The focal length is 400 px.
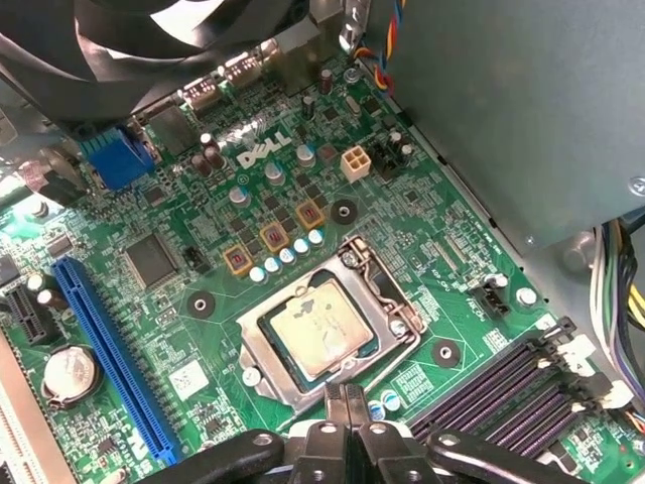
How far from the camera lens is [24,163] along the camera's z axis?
0.514 feet

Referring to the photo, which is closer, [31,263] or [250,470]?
[250,470]

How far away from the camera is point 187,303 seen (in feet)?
0.560

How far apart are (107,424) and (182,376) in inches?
1.36

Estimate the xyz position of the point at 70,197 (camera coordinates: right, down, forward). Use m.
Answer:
(-0.113, -0.023, 0.177)

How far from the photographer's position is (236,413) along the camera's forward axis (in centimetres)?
16.1

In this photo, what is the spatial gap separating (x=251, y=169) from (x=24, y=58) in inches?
3.68

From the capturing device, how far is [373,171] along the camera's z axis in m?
0.186

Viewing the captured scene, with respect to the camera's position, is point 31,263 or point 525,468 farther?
point 31,263

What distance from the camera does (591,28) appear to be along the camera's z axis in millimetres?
101

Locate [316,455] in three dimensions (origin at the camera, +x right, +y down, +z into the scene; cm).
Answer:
(-0.1, 4.9, 9.4)

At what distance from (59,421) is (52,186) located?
0.317ft

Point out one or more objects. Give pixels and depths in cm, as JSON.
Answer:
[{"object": "green motherboard", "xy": [190, 263], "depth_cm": 16.9}]

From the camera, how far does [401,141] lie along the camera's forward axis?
0.596 ft

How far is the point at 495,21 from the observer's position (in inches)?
4.94

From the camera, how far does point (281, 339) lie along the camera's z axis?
0.163 metres

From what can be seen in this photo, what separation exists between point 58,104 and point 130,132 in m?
0.067

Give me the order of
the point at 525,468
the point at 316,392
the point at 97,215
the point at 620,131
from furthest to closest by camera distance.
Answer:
the point at 97,215, the point at 316,392, the point at 620,131, the point at 525,468
